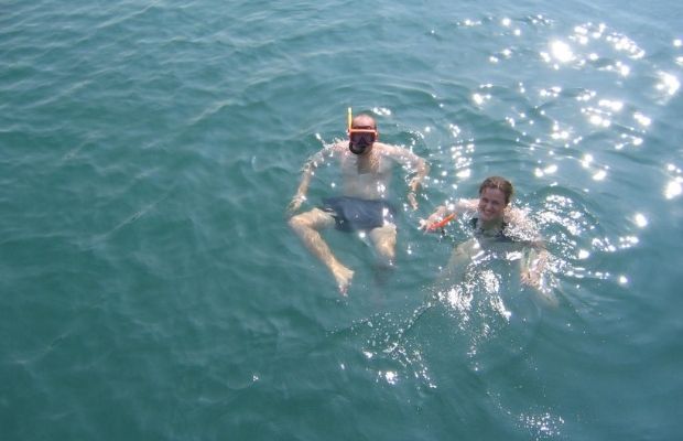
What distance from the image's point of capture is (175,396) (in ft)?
17.7

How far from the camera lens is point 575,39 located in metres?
11.5

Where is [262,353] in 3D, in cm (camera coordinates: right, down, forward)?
(-79, 133, 576)

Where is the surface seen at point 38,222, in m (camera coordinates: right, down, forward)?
(-3.83, 0.02, 7.23)

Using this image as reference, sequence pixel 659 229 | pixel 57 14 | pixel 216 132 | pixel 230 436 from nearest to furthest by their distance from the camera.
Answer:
pixel 230 436 → pixel 659 229 → pixel 216 132 → pixel 57 14

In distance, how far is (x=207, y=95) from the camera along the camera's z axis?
9797 mm

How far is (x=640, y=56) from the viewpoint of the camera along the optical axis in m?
11.0

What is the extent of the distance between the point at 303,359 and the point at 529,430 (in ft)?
7.15

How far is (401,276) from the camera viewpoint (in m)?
6.58

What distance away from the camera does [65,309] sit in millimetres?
6184

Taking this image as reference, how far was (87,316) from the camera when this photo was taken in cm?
611

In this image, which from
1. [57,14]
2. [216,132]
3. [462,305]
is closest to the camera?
[462,305]

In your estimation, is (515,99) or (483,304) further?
(515,99)

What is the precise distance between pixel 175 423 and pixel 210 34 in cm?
856

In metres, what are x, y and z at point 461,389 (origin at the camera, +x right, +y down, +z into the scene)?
(1.12, 1.59, 5.37)

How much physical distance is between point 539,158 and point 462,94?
6.78 feet

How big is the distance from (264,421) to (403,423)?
1.25 meters

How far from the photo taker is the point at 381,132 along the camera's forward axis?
355 inches

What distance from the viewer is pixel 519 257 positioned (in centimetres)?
666

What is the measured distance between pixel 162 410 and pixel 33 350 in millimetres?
1612

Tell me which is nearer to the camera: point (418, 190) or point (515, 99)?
point (418, 190)

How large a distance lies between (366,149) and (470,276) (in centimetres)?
217

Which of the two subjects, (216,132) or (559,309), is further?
(216,132)
